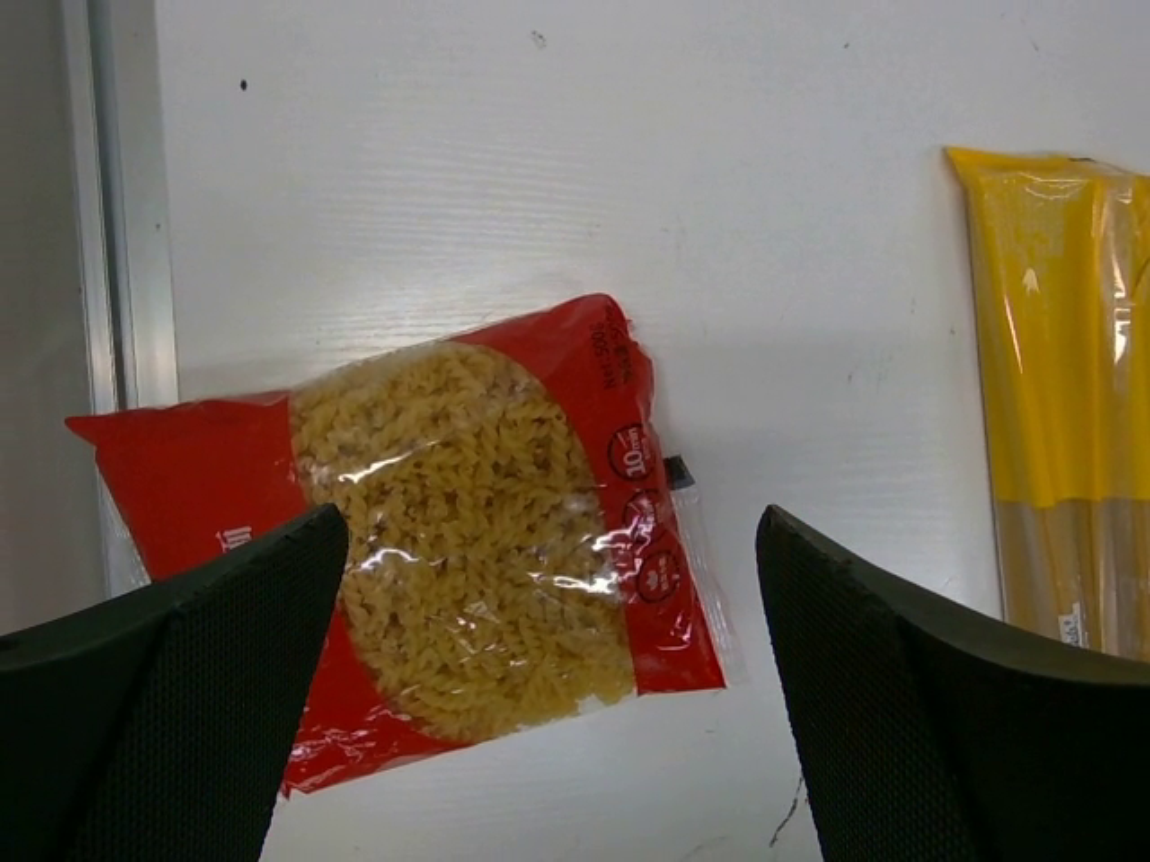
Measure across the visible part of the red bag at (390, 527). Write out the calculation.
Actual size: about 15.8 cm
Edge pixels: (352, 365), (444, 749)
Apparent size = sqrt((444 - 352)^2 + (749 - 365)^2) = 395 px
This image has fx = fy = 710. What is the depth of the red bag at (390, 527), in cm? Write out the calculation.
Distance from the camera = focal length * actual size / apparent size = 710 * 15.8 / 395 = 28.4 cm
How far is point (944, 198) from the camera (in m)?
0.303
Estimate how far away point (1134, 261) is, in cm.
27.8
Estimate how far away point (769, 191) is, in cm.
29.9
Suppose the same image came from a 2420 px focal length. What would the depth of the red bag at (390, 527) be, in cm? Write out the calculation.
Distance from the camera = focal length * actual size / apparent size = 2420 * 15.8 / 395 = 96.8 cm
